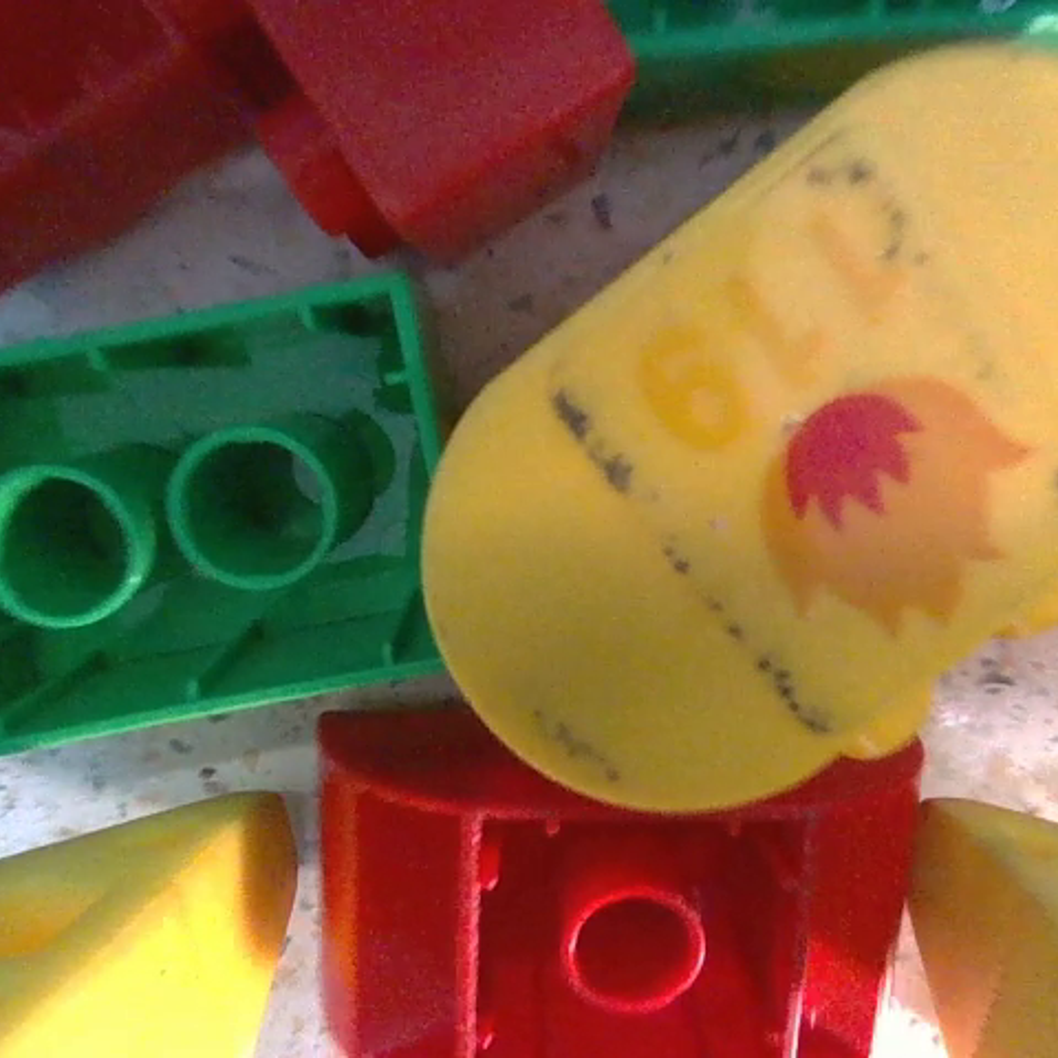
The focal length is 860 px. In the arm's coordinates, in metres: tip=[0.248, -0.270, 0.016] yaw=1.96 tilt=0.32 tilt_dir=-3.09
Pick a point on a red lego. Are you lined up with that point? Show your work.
Red lego: pixel (514, 915)
Where the gripper would land: (597, 843)
Offset right in the picture ≈ -0.009 m
Offset up in the picture ≈ -0.002 m
Picture right, in the arm's axes = (cos(yaw), sin(yaw)) = (cos(1.96), sin(1.96)) = (-0.379, 0.925)
Picture up, in the arm's axes = (-sin(yaw), cos(yaw)) = (-0.925, -0.379)
Move = offset right · picture right + offset up · picture up = -0.009 · (-0.379, 0.925) + (-0.002) · (-0.925, -0.379) = (0.005, -0.008) m
Target = tip + move = (0.248, -0.270) + (0.005, -0.008) = (0.253, -0.278) m
Distance to move = √(0.005² + (-0.008)²) = 0.009 m
Lined up (within 0.02 m)? 0.009 < 0.02, so yes
